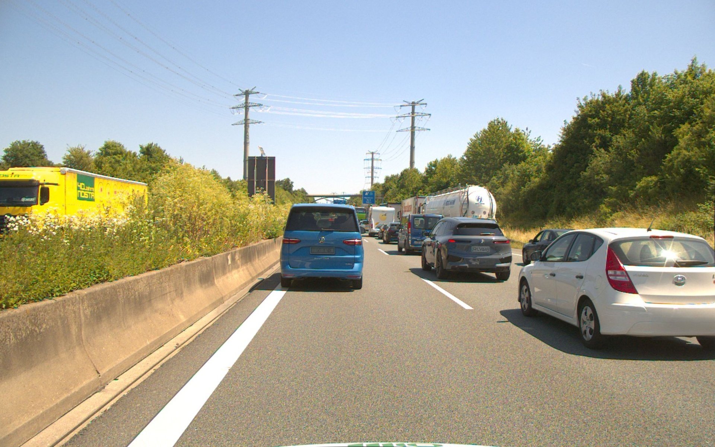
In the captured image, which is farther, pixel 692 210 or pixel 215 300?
pixel 692 210

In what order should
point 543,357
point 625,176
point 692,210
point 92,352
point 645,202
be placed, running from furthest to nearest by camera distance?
point 625,176 → point 645,202 → point 692,210 → point 543,357 → point 92,352

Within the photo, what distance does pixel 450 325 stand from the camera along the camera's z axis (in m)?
9.00

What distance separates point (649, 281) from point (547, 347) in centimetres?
142

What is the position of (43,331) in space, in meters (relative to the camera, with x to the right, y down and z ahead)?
(-2.54, 0.84, 4.77)

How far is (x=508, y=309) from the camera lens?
10.9 m

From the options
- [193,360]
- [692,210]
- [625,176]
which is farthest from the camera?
[625,176]

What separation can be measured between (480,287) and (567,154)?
42.5 metres

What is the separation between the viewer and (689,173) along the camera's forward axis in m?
36.8

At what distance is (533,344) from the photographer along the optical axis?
760 cm

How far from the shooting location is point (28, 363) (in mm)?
4557

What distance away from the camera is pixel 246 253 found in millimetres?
15640

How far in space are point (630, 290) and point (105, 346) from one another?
577cm

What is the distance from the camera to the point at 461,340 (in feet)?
25.9

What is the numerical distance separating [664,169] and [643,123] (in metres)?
8.99

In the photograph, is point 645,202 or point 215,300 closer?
point 215,300

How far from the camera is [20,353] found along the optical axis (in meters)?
4.45

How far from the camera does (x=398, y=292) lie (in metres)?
13.3

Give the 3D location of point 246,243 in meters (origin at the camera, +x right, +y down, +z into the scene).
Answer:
(-3.06, 0.58, 15.79)

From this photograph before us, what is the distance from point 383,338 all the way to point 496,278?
9966mm

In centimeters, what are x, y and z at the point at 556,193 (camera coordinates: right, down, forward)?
(1656, -212, 5168)

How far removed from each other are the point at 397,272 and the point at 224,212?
20.9ft
